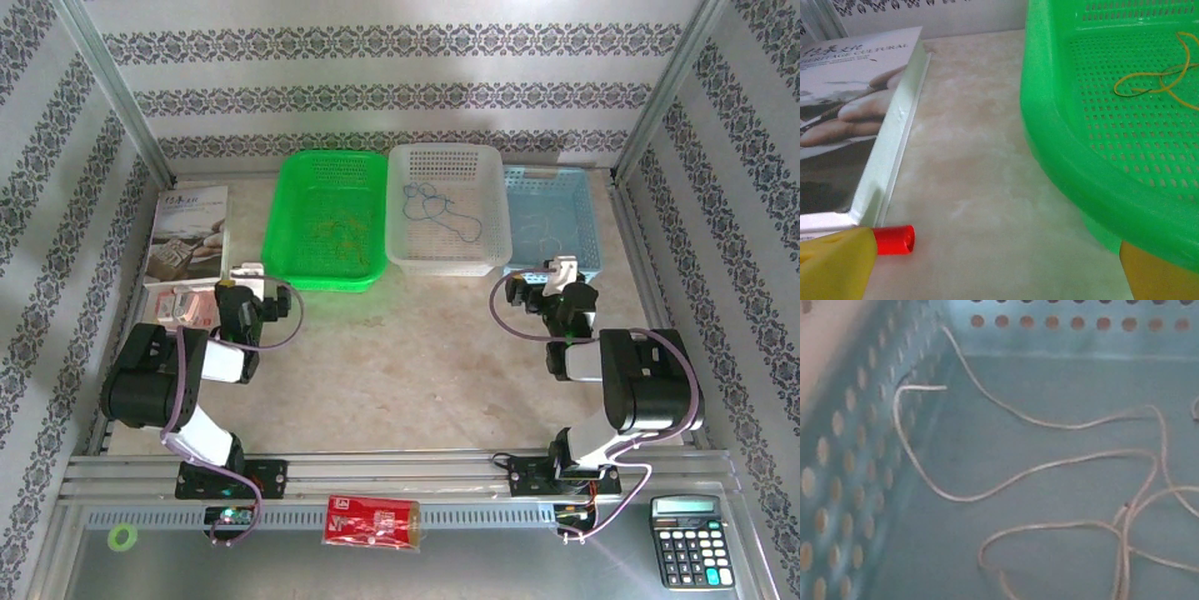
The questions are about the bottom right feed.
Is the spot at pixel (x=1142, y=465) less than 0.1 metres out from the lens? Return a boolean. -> False
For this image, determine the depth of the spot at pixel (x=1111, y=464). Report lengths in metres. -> 0.274 metres.
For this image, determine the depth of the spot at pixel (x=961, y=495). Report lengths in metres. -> 0.260 metres.
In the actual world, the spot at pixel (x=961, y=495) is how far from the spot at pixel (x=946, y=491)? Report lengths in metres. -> 0.007 metres.
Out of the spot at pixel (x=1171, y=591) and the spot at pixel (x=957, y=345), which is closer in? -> The spot at pixel (x=1171, y=591).
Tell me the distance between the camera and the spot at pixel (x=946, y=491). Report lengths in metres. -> 0.262 metres.
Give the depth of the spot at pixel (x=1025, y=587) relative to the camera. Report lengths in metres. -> 0.216 metres.
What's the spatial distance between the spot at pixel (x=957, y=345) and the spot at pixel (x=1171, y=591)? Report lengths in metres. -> 0.195 metres.
